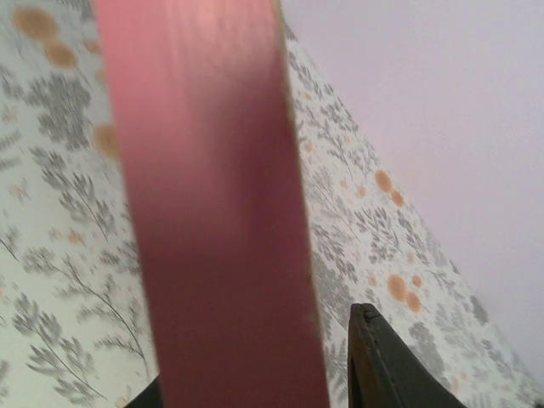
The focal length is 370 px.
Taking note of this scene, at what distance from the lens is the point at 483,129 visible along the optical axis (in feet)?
1.705

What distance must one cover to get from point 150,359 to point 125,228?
0.414ft

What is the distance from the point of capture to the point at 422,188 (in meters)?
0.628

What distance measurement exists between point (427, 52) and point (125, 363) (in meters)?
0.534

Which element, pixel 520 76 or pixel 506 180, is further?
pixel 506 180

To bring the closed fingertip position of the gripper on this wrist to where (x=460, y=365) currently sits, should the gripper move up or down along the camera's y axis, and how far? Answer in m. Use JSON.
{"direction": "down", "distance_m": 0.225}

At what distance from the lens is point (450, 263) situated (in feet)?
2.176

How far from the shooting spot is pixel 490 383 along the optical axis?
0.612 metres

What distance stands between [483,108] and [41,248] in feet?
1.826

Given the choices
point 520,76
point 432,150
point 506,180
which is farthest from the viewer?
point 432,150

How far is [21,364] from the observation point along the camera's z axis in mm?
279

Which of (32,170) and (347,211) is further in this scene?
(347,211)

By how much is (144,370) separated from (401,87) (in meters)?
0.513

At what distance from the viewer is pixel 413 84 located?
1.798 ft

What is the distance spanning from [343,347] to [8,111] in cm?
45.0

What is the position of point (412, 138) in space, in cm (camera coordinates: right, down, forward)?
(22.8, -10.5, 59.4)

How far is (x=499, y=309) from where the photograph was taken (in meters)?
0.659

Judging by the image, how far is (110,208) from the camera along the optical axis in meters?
0.356

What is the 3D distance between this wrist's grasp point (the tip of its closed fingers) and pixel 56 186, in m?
0.318

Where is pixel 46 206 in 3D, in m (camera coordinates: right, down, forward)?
(-0.204, 0.002, 0.325)

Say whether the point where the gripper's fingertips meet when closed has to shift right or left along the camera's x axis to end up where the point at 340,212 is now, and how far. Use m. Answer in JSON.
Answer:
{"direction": "right", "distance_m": 0.101}

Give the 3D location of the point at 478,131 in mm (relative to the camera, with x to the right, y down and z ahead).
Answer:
(297, -104, 525)

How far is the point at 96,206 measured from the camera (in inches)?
13.76

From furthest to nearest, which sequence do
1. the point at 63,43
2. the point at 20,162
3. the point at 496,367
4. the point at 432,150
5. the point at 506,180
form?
the point at 496,367 → the point at 432,150 → the point at 506,180 → the point at 63,43 → the point at 20,162

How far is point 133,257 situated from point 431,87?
18.33 inches

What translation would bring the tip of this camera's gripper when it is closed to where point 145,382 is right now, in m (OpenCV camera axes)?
(-0.114, 0.126, 0.227)

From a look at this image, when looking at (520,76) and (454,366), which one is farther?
(454,366)
